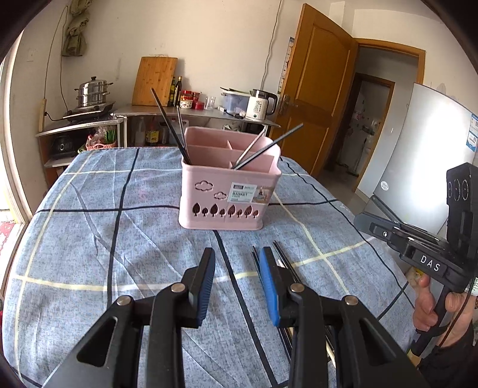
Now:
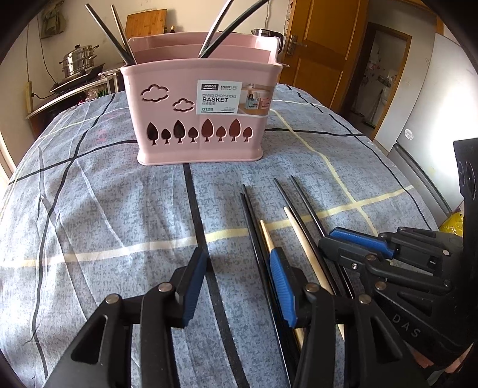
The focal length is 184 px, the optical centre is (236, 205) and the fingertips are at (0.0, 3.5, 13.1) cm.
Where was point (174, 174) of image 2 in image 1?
[209, 238]
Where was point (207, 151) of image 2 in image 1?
[229, 223]
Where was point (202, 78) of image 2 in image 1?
[235, 181]
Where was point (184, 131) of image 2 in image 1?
[217, 210]
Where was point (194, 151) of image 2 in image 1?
[220, 223]
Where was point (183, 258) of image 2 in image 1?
[223, 287]
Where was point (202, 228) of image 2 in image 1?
[232, 271]
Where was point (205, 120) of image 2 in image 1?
[231, 205]
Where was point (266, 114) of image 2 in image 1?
[268, 202]
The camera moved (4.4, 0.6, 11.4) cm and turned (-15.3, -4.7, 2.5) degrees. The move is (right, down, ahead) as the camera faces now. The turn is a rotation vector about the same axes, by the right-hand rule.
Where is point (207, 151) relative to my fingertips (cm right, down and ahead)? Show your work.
Match in image 1: (229, 223)
Lens distortion: small
Corrected for the turn = (229, 223) rotated by (15.3, 4.7, -2.5) degrees = (244, 173)
Disparity in x = 244 - 207 = 37 px
Pixels from centre = 244 - 236 = 8 px
Depth = (focal length * move right - pixels from centre * move ahead) / disparity = (184 * 4.4 - 8 * 11.4) / 37 = (809.6 - 91.2) / 37 = 718.4 / 37 = 19.4 cm
Right of the camera ~ -3.2 cm
Down from the camera ~ -5.9 cm
Offset = (right, down, depth) - fingertips = (-3.2, -5.9, 19.4) - (0.0, 3.5, 13.1) = (-3.2, -9.4, 6.3) cm
Between the fingers? no
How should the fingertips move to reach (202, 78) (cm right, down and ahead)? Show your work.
Match in image 1: (235, 181)
Lens distortion: too large to triangulate
Depth by eye ~ 12.5 cm
Right of the camera ~ -2.8 cm
Down from the camera ~ -10.5 cm
Offset = (right, down, depth) - fingertips = (-2.8, -10.5, 12.5) - (0.0, 3.5, 13.1) = (-2.8, -14.0, -0.6) cm
Between the fingers? no
